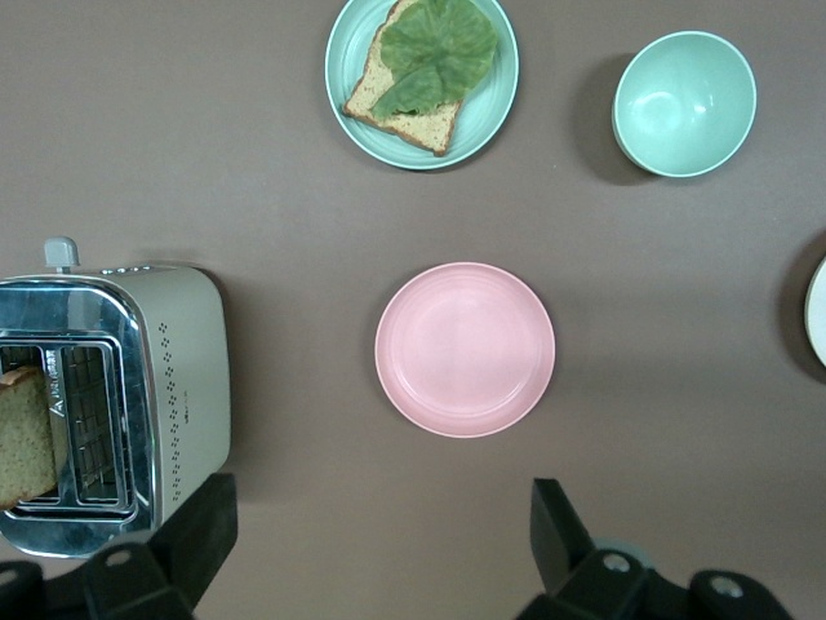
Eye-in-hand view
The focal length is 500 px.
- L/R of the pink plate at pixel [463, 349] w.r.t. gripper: right
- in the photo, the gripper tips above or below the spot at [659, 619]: above
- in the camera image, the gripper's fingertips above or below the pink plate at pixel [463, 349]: below
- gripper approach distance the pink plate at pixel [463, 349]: 410 millimetres
